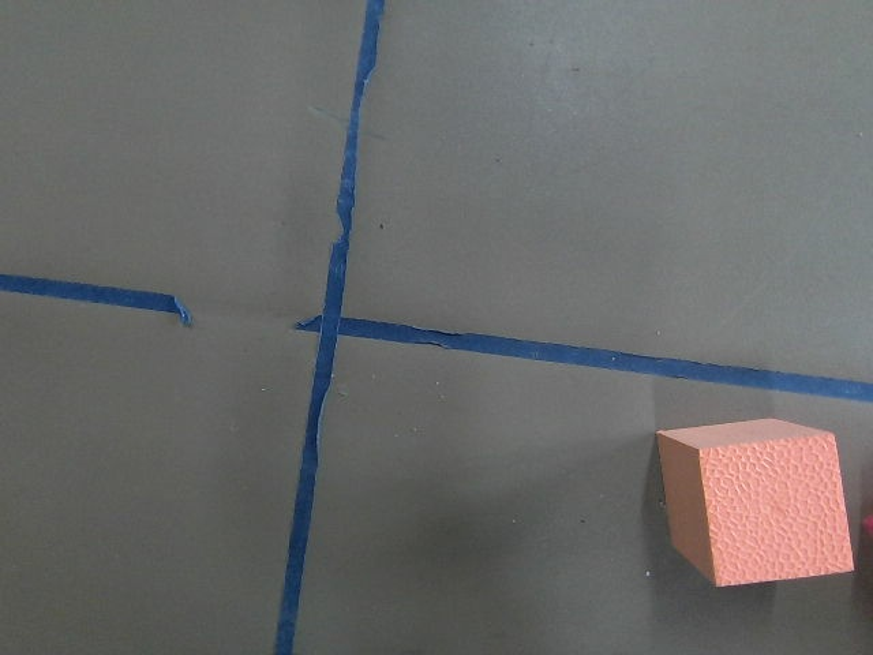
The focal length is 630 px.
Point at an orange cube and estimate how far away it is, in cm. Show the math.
Pixel: (753, 487)
Edge pixels: (667, 511), (842, 491)
Size in the image = √((842 - 667)² + (511 - 491)²) = 176 px
True size ≈ 8.0 cm
Distance from the camera = focal length × true size / size in the image = 630 × 8.0 / 176 = 28.6 cm
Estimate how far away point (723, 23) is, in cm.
33.9
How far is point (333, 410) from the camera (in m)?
0.345
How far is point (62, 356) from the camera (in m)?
0.355
